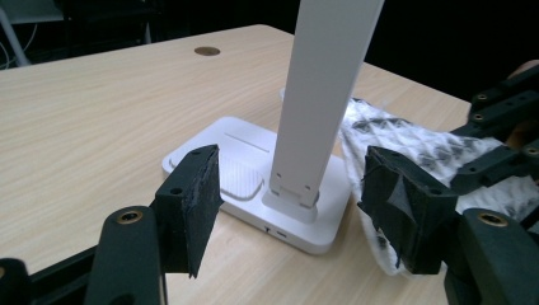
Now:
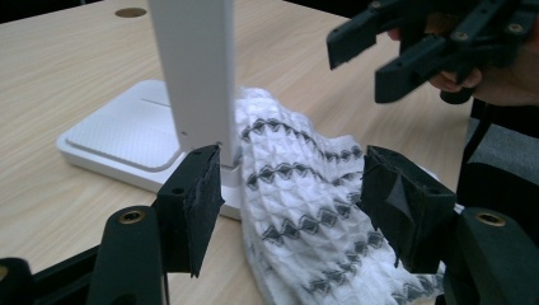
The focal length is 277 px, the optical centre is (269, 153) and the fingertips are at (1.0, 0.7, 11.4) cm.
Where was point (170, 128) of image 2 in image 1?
[253, 165]
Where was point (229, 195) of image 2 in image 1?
[300, 230]
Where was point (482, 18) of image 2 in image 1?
out of view
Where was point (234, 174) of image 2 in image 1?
[310, 213]
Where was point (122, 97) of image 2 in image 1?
[210, 129]
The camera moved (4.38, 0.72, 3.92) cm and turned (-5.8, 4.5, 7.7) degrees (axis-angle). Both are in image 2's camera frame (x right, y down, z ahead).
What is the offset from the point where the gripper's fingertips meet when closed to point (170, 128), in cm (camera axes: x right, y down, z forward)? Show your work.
Match in image 1: (253, 165)
Lens distortion: small
Without the rotation = (253, 165) rotated by (5.8, -4.5, -7.7) degrees = (231, 141)
Parallax in x = 231 - 170 = 61 px
Pixels from centre = 231 - 269 = -38 px
Depth = (focal length * move right - pixels from centre * move ahead) / parallax = (277 * 4.38 - (-38) * 3.92) / 61 = (1213.26 - (-148.96)) / 61 = 1362.22 / 61 = 22.3 cm
Right of the camera = (x - centre x) * depth / focal length = (170 - 269) * 22.3 / 277 = -8.0 cm
Down from the camera = (y - centre y) * depth / focal length = (128 - 153) * 22.3 / 277 = -2.0 cm
From the fingertips = (right, down, depth) - fingertips = (-8.0, -2.0, 22.3) - (1.0, 0.7, 11.4) = (-9.0, -2.7, 10.9) cm
Between the fingers? no
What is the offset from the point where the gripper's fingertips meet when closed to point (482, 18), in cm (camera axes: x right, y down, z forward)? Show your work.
Match in image 1: out of view, so can't triangulate
Estimated depth ~ 14.9 cm
Right of the camera = (x - centre x) * depth / focal length = (482 - 269) * 14.9 / 277 = 11.5 cm
Down from the camera = (y - centre y) * depth / focal length = (18 - 153) * 14.9 / 277 = -7.3 cm
From the fingertips = (right, down, depth) - fingertips = (11.5, -7.3, 14.9) - (1.0, 0.7, 11.4) = (10.5, -8.0, 3.5) cm
Between the fingers? no
